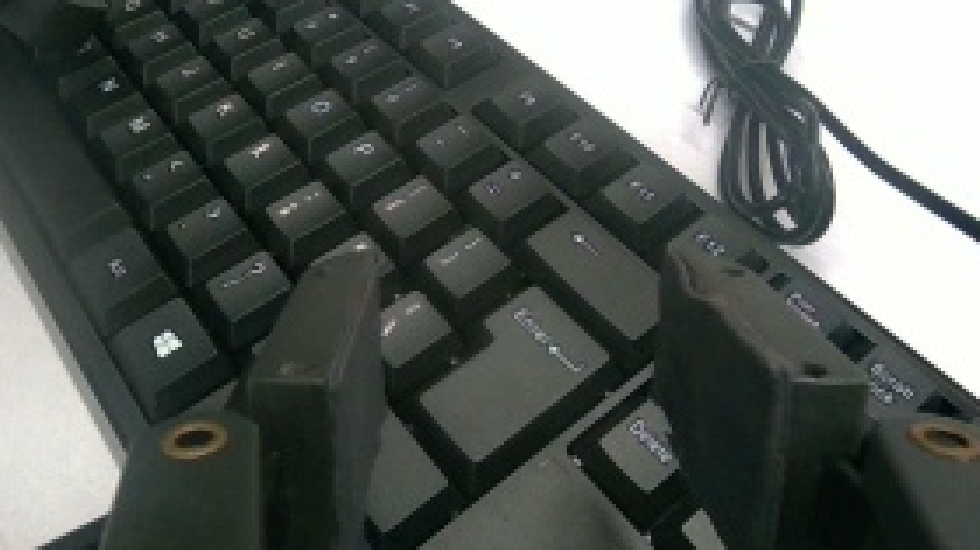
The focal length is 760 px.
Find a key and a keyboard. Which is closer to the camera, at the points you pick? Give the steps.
Key: pixel (502, 401), depth ≈ 13.7 cm
Keyboard: pixel (292, 120), depth ≈ 18.2 cm
Depths: 13.7 < 18.2
Closer: key
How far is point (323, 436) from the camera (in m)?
0.073
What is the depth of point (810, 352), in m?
0.075
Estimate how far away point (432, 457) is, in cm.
13.7
